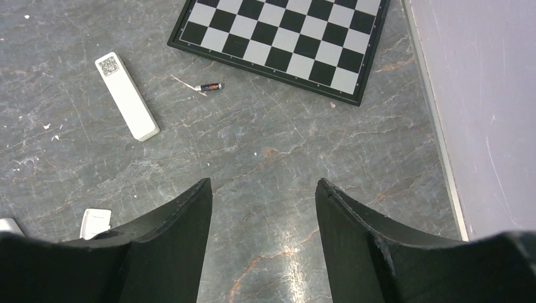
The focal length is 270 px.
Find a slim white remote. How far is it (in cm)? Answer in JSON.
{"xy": [126, 96], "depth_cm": 41.2}
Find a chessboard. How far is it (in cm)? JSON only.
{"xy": [284, 38], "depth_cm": 43.0}
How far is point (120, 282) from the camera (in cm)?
5.6
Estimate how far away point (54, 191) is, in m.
0.408
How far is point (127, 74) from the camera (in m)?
0.423
